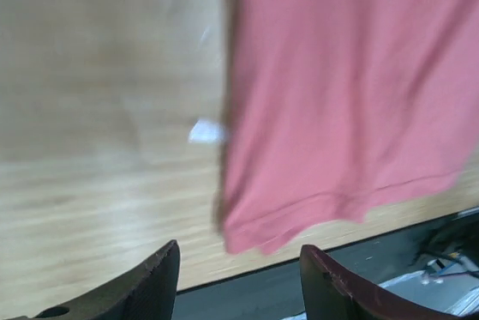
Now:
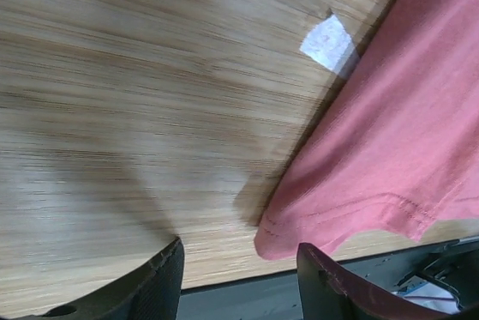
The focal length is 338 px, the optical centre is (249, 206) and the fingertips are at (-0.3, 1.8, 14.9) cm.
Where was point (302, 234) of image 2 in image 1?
[250, 234]
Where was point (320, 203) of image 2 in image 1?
[255, 211]
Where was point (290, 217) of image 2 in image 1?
[235, 224]
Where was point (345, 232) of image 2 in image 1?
[293, 227]
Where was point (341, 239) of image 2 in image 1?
[292, 233]
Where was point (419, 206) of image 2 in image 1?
[348, 197]
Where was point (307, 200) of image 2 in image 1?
[241, 211]
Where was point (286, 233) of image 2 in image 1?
[237, 236]
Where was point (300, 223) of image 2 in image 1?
[245, 227]
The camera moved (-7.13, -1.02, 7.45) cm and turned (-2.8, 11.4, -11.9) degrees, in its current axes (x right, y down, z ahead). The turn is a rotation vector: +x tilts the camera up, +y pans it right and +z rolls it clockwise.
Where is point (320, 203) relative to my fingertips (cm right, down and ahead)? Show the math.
Match in image 1: (255, 211)
Lens distortion: small
Without the rotation = (255, 211) rotated by (2.8, -11.4, 11.9) degrees = (188, 189)
Parallax in x = 188 - 320 = -132 px
Pixels from centre = 188 - 249 = -61 px
Depth = (focal length * move right - pixels from centre * move ahead) / parallax = (338 * (-7.13) - (-61) * 7.45) / (-132) = (-2409.94 - (-454.45)) / (-132) = -1955.49 / (-132) = 14.8 cm
Right of the camera = (x - centre x) * depth / focal length = (320 - 249) * 14.8 / 338 = 3.1 cm
Down from the camera = (y - centre y) * depth / focal length = (203 - 206) * 14.8 / 338 = -0.1 cm
From the fingertips = (right, down, depth) - fingertips = (3.1, -0.1, 14.8) - (-0.3, 1.8, 14.9) = (3.4, -1.9, -0.1) cm
Between the fingers? maybe
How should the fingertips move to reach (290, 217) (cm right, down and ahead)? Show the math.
Match in image 1: (235, 224)
Lens distortion: small
Without the rotation = (235, 224) rotated by (2.8, -11.4, 11.9) degrees = (165, 197)
Parallax in x = 165 - 290 = -125 px
Pixels from centre = 165 - 249 = -84 px
Depth = (focal length * move right - pixels from centre * move ahead) / parallax = (338 * (-7.13) - (-84) * 7.45) / (-125) = (-2409.94 - (-625.8)) / (-125) = -1784.14 / (-125) = 14.3 cm
Right of the camera = (x - centre x) * depth / focal length = (290 - 249) * 14.3 / 338 = 1.7 cm
Down from the camera = (y - centre y) * depth / focal length = (217 - 206) * 14.3 / 338 = 0.5 cm
From the fingertips = (right, down, depth) - fingertips = (1.7, 0.5, 14.3) - (-0.3, 1.8, 14.9) = (2.0, -1.3, -0.6) cm
Between the fingers? maybe
